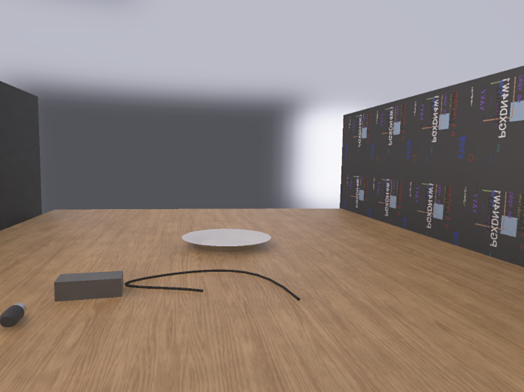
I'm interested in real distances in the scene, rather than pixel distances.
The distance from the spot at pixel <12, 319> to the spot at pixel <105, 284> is 11.1 centimetres.
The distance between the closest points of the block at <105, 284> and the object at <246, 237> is 21.1 centimetres.
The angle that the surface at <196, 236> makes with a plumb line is 69 degrees.
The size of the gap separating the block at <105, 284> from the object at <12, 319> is 4.4 centimetres.
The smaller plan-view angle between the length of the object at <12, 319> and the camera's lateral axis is 78 degrees.
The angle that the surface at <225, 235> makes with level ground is 18 degrees.
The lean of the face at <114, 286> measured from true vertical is 0 degrees.
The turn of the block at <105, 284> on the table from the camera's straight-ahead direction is 74 degrees.
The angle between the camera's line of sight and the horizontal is 5 degrees.
